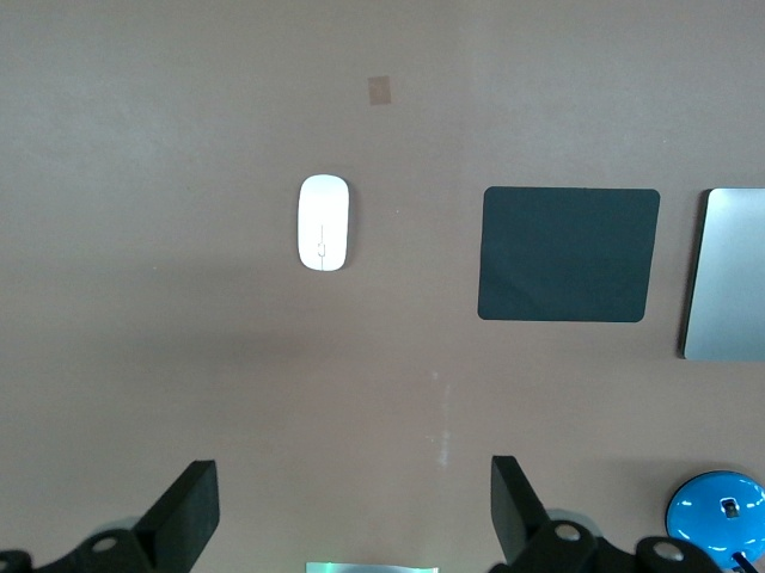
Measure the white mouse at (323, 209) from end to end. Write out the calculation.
True size ~ 11.2 cm
Edge pixels: (323, 174), (323, 270)
Size in the image = 270 - 174 = 96 px
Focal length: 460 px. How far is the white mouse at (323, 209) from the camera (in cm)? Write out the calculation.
Distance from the camera = focal length * true size / size in the image = 460 * 11.2 / 96 = 53.7 cm
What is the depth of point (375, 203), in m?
0.548
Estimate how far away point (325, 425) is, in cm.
61.4
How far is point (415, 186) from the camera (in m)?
0.543
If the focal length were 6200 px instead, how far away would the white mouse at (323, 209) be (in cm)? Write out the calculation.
Distance from the camera = focal length * true size / size in the image = 6200 * 11.2 / 96 = 723.3 cm
